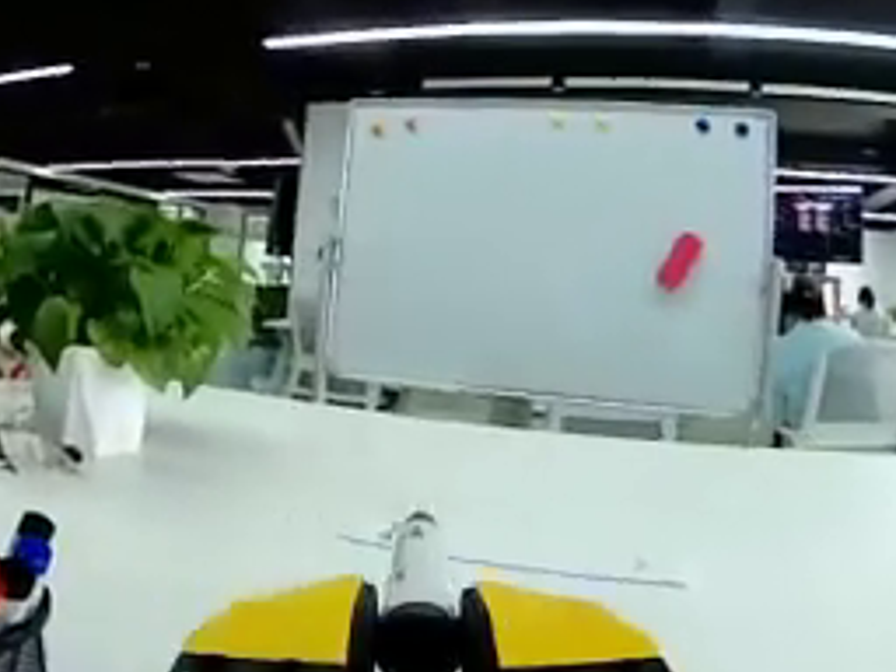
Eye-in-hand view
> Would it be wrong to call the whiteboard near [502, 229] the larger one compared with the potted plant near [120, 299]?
no
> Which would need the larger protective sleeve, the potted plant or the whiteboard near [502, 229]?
the whiteboard
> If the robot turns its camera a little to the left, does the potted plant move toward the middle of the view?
yes
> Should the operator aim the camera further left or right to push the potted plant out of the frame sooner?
right
